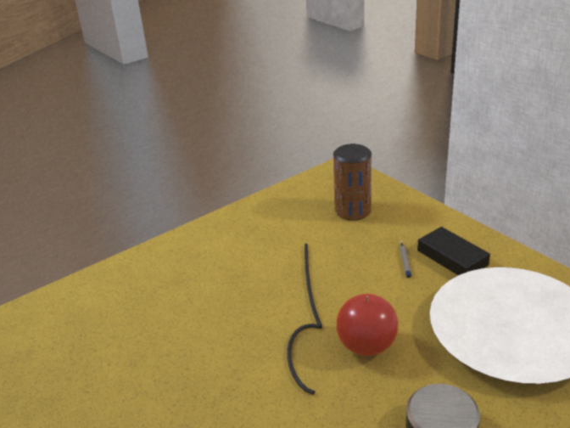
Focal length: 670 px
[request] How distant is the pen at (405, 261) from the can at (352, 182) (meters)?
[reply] around 0.168 m
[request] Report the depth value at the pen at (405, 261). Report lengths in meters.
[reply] around 1.060 m
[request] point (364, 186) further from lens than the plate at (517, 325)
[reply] yes
